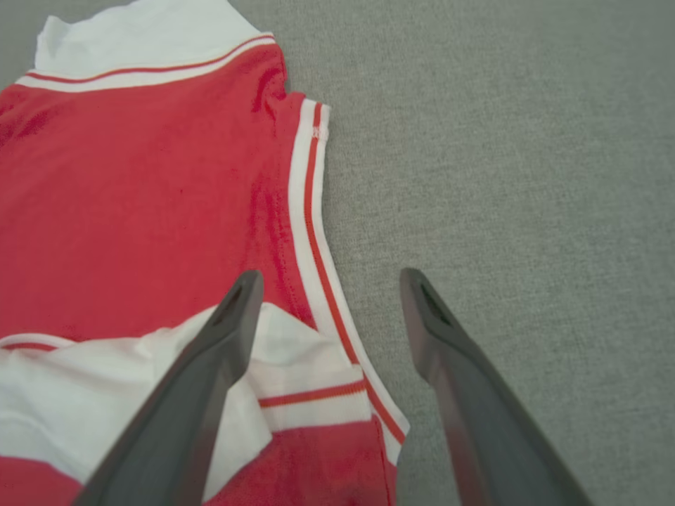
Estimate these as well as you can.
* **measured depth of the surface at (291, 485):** 12.8cm.
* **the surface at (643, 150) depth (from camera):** 17.4cm.
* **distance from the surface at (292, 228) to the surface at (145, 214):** 7.7cm.
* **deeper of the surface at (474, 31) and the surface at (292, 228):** The surface at (474, 31).
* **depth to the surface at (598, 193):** 16.6cm.
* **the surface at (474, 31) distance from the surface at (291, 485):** 25.0cm.
